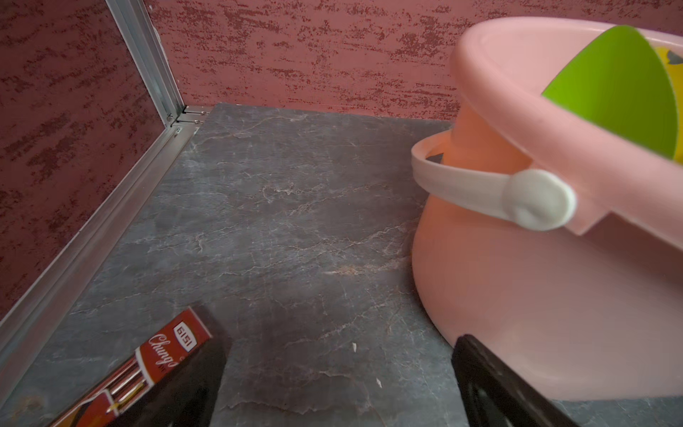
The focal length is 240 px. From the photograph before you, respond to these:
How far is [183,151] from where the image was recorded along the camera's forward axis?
339 millimetres

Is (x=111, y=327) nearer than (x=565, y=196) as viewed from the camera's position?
No

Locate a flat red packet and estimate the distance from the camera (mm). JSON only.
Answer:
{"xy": [147, 370], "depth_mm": 162}

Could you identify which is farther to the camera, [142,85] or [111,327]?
[142,85]

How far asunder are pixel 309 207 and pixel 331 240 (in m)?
0.05

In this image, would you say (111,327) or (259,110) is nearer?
(111,327)

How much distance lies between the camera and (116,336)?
0.617 feet

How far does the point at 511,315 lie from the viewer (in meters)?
0.12

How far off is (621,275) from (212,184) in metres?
0.34

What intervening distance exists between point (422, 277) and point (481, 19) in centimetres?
39.3

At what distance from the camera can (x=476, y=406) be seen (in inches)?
3.24

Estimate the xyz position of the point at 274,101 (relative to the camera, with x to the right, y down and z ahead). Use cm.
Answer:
(-12.0, -19.5, 45.2)

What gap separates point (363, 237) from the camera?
0.872 ft

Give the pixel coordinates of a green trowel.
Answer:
(620, 88)

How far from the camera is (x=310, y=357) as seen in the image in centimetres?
18.9

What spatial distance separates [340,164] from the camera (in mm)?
344

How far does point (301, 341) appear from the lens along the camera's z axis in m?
0.20

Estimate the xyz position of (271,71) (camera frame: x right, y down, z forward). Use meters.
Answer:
(-0.116, -0.227, 0.416)

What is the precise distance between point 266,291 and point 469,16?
454 millimetres
